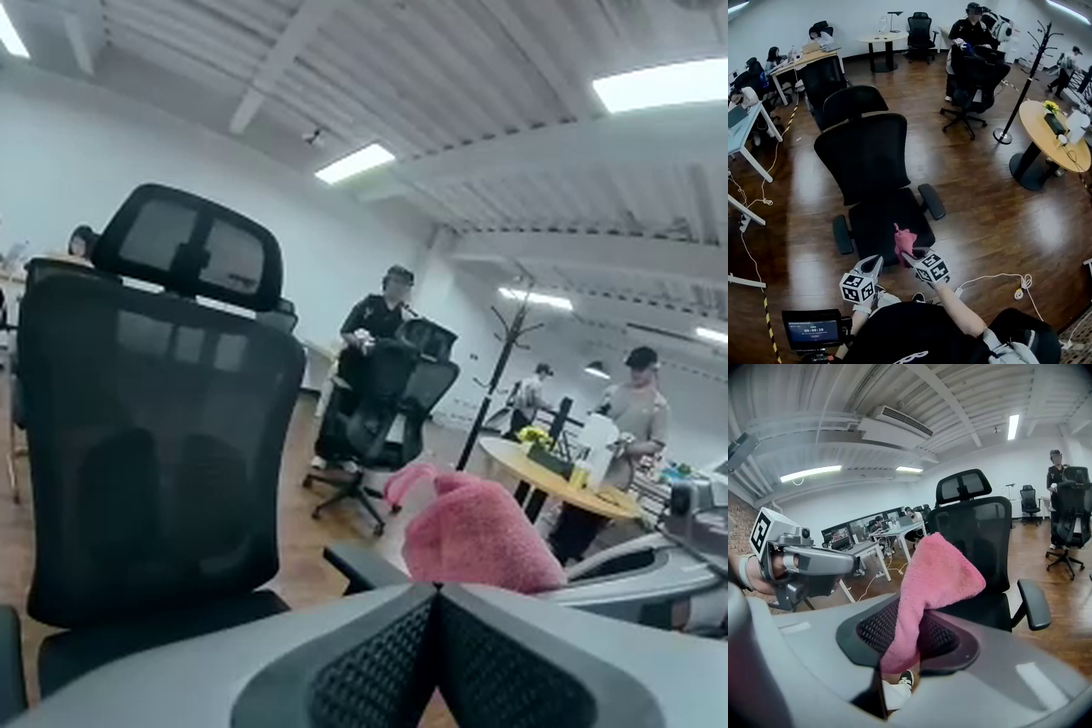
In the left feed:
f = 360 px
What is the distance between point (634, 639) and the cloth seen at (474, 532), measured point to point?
10.9 centimeters
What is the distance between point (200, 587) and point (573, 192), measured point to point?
352.8 centimeters
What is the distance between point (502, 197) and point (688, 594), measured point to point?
387.8 centimeters
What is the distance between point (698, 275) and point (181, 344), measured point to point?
351.6 centimeters
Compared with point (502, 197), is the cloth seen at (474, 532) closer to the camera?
Yep
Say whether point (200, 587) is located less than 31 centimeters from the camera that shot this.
Nope
